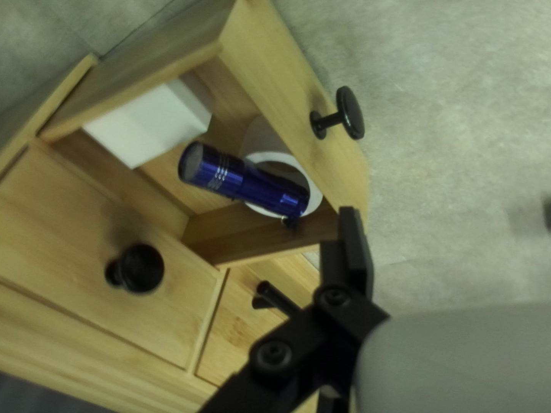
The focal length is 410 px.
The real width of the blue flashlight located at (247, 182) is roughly 2.3 cm.
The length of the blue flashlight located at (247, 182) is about 8.6 cm.
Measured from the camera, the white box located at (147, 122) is 23.5 cm away.
